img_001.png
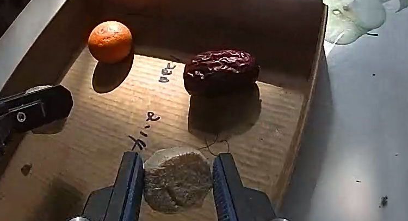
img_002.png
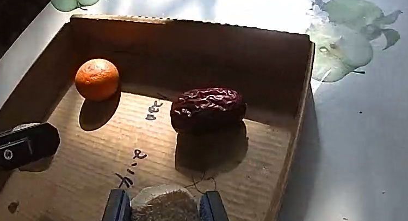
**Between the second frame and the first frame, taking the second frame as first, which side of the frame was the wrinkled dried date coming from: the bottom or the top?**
the bottom

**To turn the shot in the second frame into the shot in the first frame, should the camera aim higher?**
no

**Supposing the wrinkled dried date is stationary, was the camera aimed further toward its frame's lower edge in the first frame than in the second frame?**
yes

